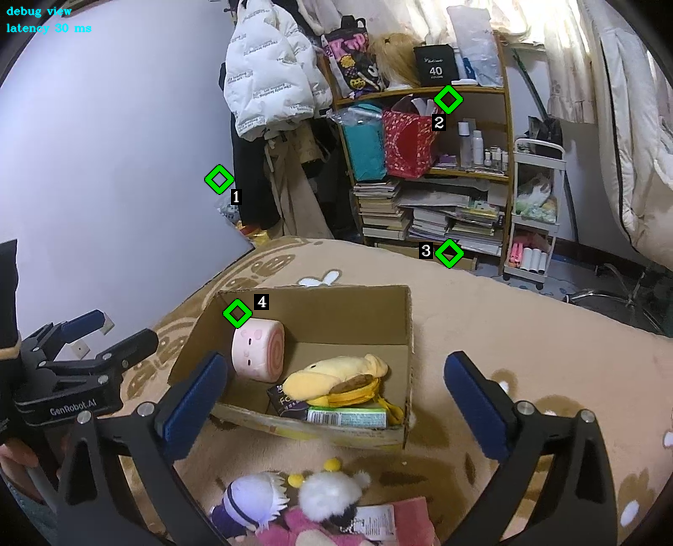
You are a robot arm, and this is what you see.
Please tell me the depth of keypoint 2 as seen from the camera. 800 mm
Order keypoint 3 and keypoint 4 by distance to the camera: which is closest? keypoint 4
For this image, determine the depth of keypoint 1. 1187 mm
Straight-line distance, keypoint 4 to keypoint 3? 1013 mm
